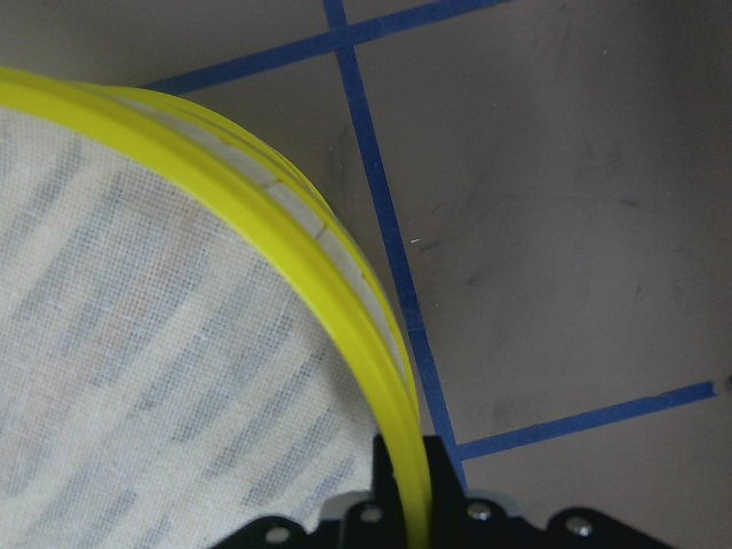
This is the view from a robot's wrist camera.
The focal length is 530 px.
From where the picture was taken, the surface at (x=66, y=511) is about 15.5 cm away.
Measured from the camera, the surface at (x=549, y=223) is 28.9 cm away.
For the surface at (x=94, y=516) versus the surface at (x=606, y=442), the deeper object is the surface at (x=606, y=442).
